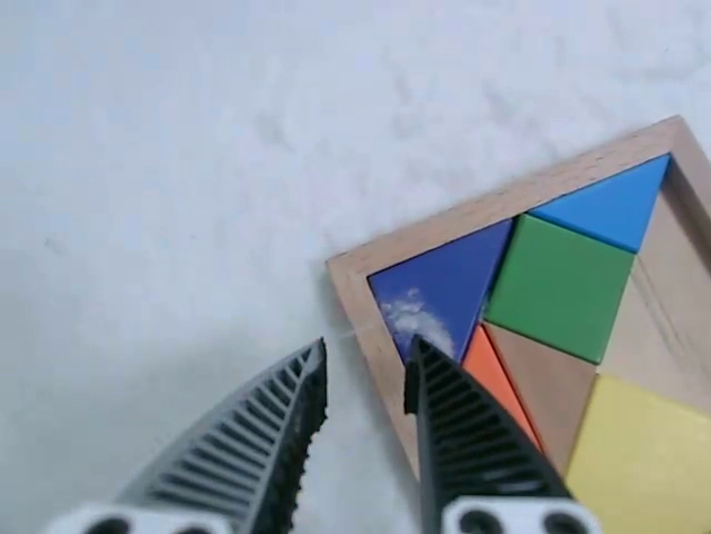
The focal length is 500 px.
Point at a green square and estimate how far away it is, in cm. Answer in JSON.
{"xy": [561, 283], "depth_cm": 14.8}
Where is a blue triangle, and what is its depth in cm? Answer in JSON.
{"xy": [611, 210], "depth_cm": 15.2}
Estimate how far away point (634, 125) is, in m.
0.17
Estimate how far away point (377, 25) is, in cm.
17.8
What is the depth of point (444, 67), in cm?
17.3
